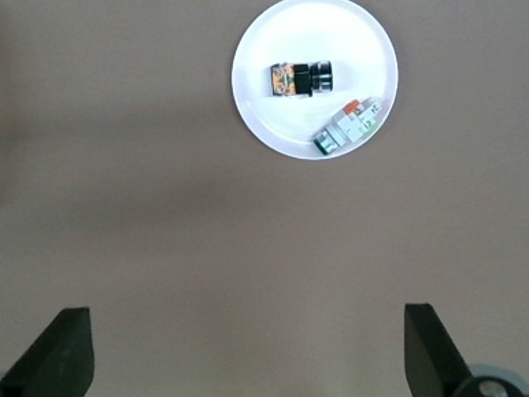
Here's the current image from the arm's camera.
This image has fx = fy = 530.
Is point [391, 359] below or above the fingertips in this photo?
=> below
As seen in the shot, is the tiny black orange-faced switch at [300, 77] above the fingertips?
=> yes
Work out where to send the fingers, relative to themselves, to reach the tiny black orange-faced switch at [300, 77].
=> 3 cm right, then 6 cm up, then 43 cm forward
